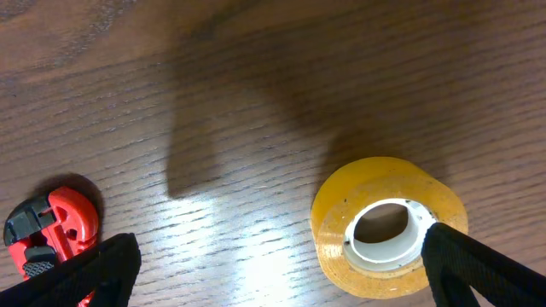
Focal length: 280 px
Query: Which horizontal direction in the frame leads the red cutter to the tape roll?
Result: Right
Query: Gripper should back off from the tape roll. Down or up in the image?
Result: Up
